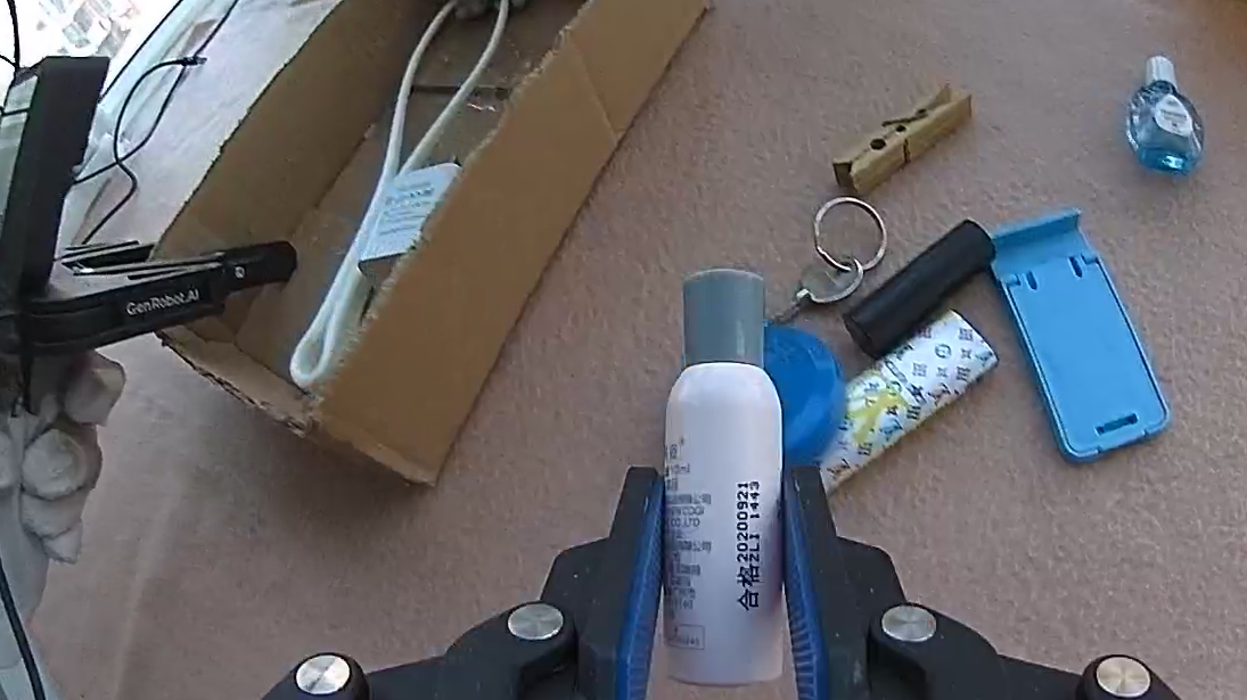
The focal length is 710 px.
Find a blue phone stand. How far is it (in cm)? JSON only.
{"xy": [1081, 337], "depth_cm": 19.3}
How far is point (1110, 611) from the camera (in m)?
0.16
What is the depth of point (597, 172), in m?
0.27
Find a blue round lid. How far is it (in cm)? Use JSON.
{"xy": [810, 380], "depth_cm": 18.7}
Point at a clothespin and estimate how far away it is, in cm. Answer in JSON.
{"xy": [899, 137], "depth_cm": 23.5}
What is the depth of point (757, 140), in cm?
26.4
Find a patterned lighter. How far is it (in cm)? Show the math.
Pixel: (905, 398)
Edge pixels: (872, 367), (918, 429)
Size in pixels = √((918 - 872)² + (429 - 367)²) = 77 px
Physical size ≈ 2.2 cm
Distance from the camera = focal length × physical size / size in pixels = 710 × 2.2 / 77 = 20.3 cm
